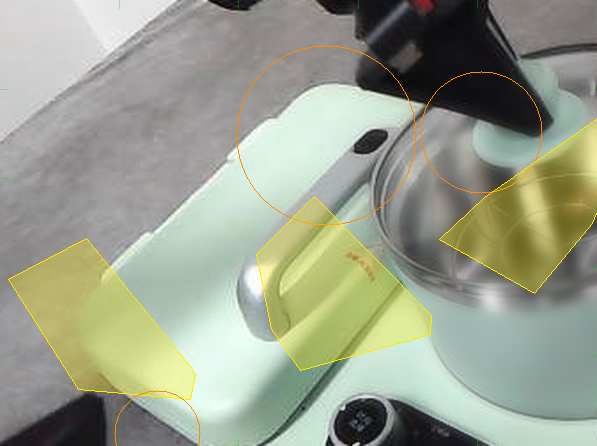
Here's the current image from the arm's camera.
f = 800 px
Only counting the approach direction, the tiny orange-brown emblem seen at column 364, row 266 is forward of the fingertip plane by 11.5 in.
